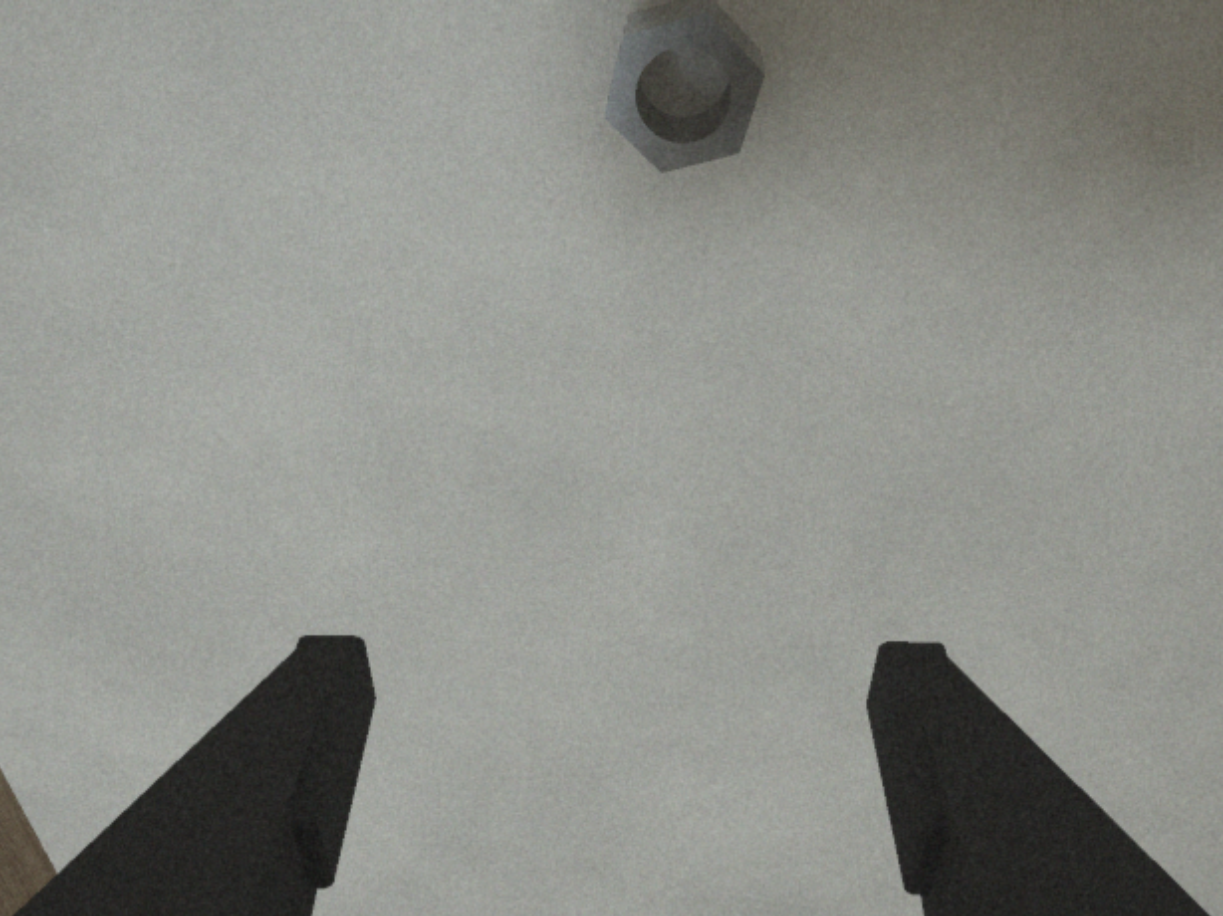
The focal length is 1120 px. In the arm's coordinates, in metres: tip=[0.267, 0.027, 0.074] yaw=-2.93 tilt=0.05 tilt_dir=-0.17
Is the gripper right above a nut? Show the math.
Nut: pixel (698, 130)
Going straight down, the gripper lands at: (645, 321)
Gap right in the picture ≈ 0.006 m
Gap up in the picture ≈ 0.034 m
Picture right, in the arm's axes = (cos(yaw), sin(yaw)) = (cos(-2.93), sin(-2.93)) = (-0.978, -0.210)
Picture up, in the arm's axes = (-sin(yaw), cos(yaw)) = (0.210, -0.978)
Move = gap right × picture right + gap up × picture up = 0.006 × (-0.978, -0.210) + 0.034 × (0.210, -0.978) = (0.001, -0.035) m
Goal = tip + move = (0.267, 0.027) + (0.001, -0.035) = (0.268, -0.008) m
Length of the move = √(0.001² + (-0.035)²) = 0.035 m
Lined up (within 0.02 m)? 0.035 ≥ 0.02, so no
